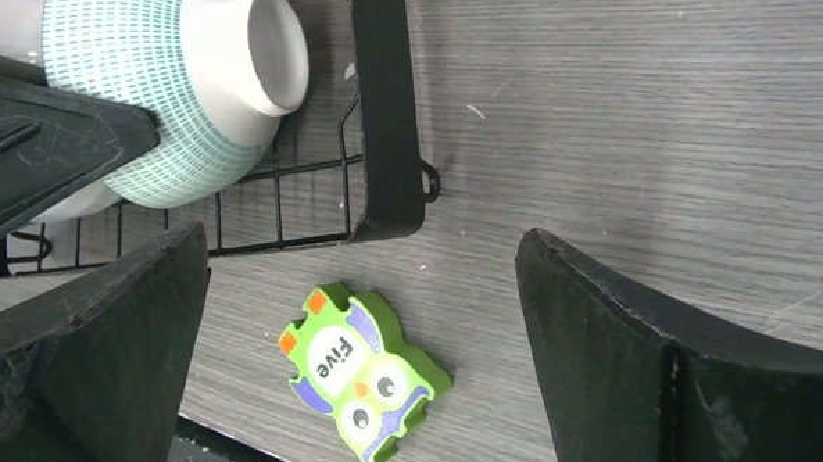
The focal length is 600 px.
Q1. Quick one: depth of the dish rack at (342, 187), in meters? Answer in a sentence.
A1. Seen from the camera, the dish rack at (342, 187) lies at a depth of 0.282 m.

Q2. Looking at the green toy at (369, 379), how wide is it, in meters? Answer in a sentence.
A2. The real width of the green toy at (369, 379) is roughly 0.065 m.

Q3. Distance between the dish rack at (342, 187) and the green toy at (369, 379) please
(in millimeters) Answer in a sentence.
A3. The dish rack at (342, 187) and the green toy at (369, 379) sit about 86 mm from each other.

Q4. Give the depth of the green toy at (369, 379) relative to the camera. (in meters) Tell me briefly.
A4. The depth of the green toy at (369, 379) is 0.249 m.

